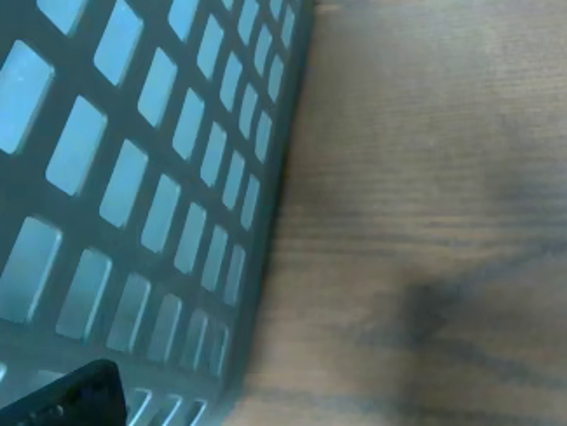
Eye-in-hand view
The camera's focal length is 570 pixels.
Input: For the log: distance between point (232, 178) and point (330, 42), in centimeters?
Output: Just about 15.4cm.
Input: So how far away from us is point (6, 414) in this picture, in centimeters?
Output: 7.8cm or so.
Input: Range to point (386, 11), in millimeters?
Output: 358mm from the camera.
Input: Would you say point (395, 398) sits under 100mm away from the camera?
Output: no
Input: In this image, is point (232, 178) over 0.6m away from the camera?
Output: no
